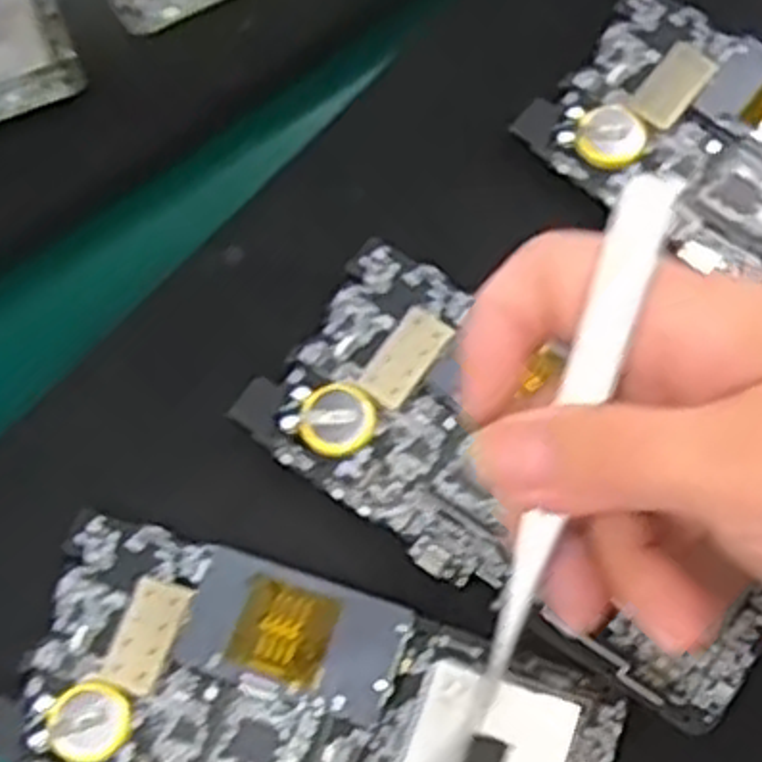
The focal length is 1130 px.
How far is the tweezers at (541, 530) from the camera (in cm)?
24.3
